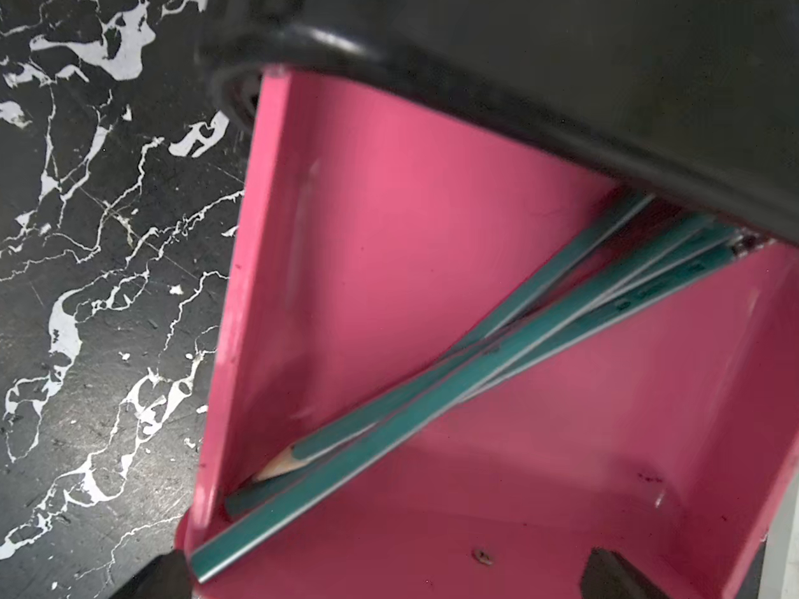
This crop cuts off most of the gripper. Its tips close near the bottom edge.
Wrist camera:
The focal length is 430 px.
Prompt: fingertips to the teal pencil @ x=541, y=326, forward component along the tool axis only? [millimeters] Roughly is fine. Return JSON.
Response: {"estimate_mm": 50}

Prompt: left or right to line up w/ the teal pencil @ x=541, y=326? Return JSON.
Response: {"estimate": "right"}

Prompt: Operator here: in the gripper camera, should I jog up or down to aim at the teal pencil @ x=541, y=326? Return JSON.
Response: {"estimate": "up"}

